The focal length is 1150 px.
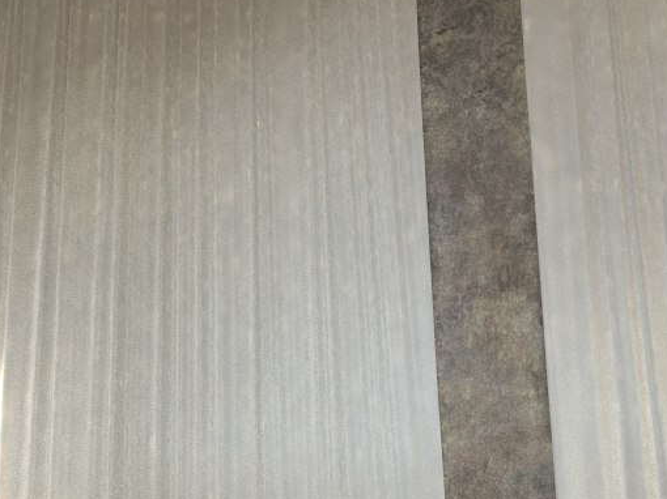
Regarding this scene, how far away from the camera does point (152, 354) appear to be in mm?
10396

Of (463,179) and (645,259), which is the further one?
(463,179)

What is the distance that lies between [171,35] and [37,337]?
3.30 meters

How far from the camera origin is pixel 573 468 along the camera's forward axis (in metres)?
8.98

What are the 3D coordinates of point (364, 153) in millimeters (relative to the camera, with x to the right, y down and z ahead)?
(275, -854, 10517)

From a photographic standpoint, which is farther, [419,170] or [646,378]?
[419,170]

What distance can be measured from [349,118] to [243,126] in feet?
3.42

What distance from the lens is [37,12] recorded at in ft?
40.1

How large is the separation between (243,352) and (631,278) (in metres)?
3.37

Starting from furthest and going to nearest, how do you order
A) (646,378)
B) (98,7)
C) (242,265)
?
(98,7)
(242,265)
(646,378)

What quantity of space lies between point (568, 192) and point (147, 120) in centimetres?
414

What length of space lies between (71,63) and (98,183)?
1.43 meters

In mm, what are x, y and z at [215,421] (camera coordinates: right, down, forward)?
(-1041, 1511, 9989)

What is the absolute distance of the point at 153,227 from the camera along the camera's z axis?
10.9 metres

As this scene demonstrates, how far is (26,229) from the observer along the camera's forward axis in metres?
11.3

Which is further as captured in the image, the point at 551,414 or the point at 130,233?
the point at 130,233

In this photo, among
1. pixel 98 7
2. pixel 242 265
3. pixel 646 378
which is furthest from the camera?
pixel 98 7

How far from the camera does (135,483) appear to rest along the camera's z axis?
996 centimetres

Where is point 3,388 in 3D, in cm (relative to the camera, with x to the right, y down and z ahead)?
(-310, 130, 1064)

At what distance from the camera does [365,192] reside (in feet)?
34.0

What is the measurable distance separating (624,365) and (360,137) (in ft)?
10.4

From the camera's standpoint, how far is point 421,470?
9.33 meters

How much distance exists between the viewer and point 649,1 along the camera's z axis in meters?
10.3
